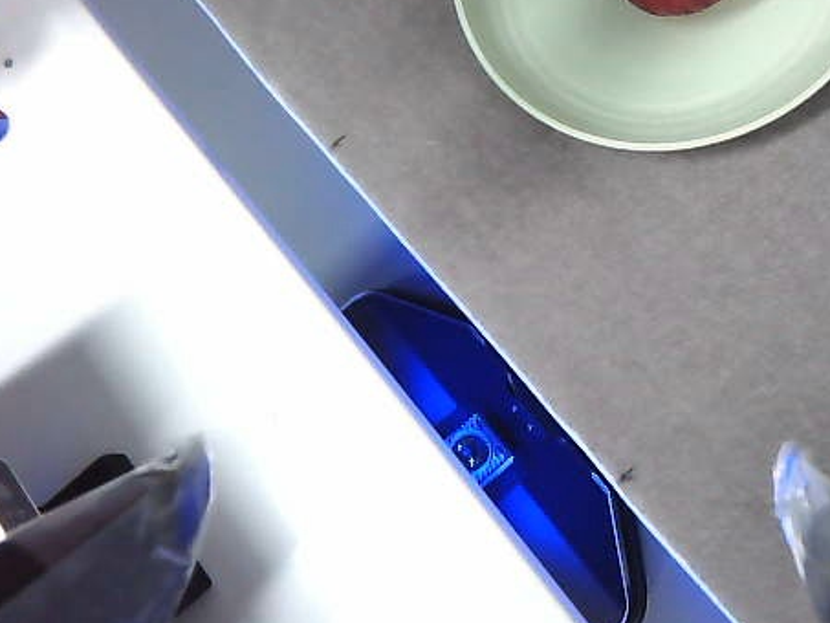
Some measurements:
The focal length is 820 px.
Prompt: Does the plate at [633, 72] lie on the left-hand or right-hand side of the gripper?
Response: right

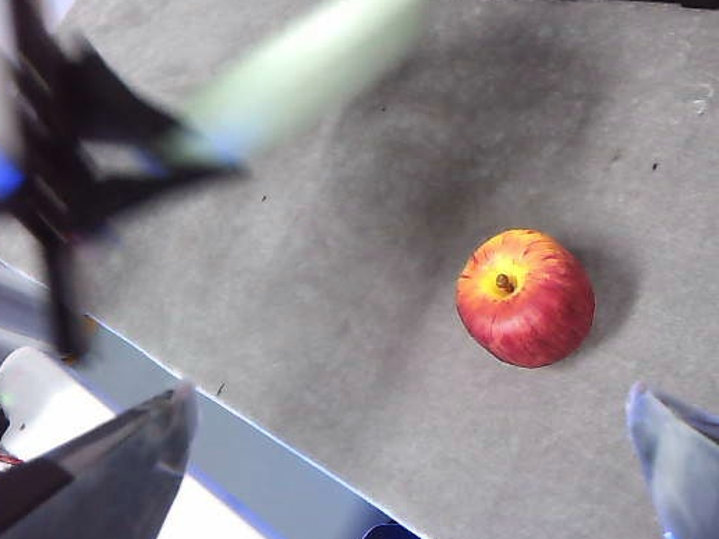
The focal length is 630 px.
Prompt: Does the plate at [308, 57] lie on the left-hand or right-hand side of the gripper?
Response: left

